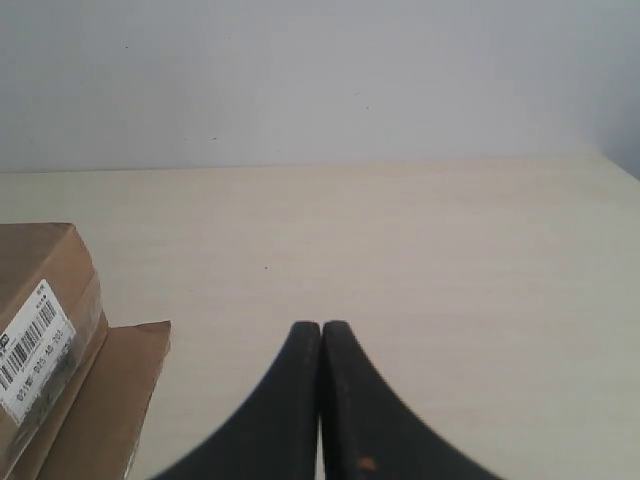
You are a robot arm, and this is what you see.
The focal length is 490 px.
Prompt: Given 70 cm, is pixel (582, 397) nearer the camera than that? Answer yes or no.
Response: Yes.

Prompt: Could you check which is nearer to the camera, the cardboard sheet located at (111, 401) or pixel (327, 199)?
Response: The nearer one is the cardboard sheet located at (111, 401).

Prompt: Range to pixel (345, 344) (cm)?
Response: It's 10.2 cm away.

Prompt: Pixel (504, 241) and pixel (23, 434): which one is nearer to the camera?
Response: pixel (23, 434)

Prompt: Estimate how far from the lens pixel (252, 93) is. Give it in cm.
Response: Depth: 62.1 cm.

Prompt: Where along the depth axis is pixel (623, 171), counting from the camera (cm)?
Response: 66.0 cm from the camera.

